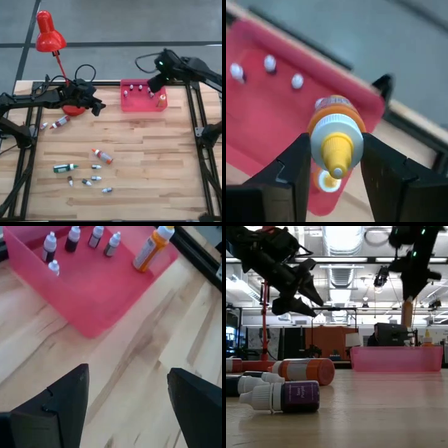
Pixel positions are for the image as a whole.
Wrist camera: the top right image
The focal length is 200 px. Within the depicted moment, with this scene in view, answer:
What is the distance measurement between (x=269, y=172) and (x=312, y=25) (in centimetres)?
138.6

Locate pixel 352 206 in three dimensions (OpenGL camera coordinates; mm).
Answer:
(24, -156, -332)

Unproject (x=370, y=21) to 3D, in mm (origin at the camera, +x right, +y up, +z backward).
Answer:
(231, 624, -1413)

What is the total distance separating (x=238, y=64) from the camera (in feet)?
1.097

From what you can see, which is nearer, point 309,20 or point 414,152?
point 414,152

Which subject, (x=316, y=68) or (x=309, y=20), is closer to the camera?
(x=316, y=68)

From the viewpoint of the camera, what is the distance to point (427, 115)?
4.482 ft

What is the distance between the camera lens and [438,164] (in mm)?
363

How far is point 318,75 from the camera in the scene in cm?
33.4

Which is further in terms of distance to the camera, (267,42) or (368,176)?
(267,42)

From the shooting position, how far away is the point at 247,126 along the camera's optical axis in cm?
32.0

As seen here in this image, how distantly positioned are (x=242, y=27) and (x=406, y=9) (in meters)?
1.505

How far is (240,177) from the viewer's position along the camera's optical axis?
303mm

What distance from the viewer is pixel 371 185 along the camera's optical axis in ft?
0.311

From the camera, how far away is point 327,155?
0.090 metres

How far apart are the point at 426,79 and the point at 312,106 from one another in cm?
126.8

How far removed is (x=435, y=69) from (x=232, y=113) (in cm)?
144.9

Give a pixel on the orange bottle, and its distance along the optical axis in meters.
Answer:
[335, 133], 0.098 meters
